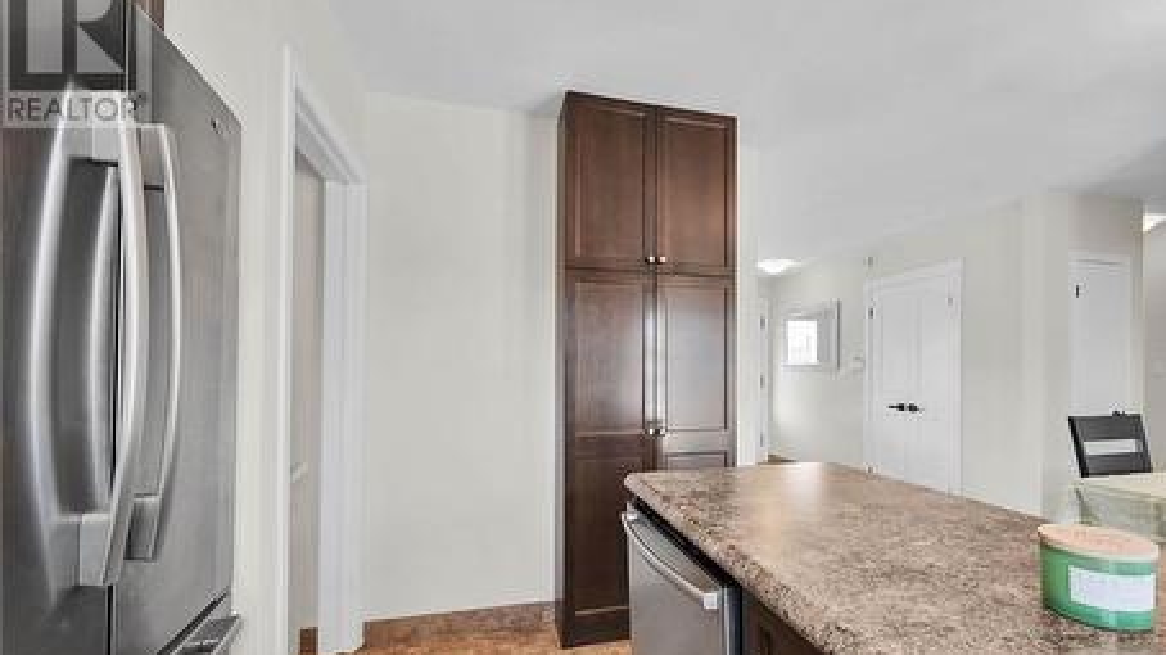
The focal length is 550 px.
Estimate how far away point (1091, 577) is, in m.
0.62
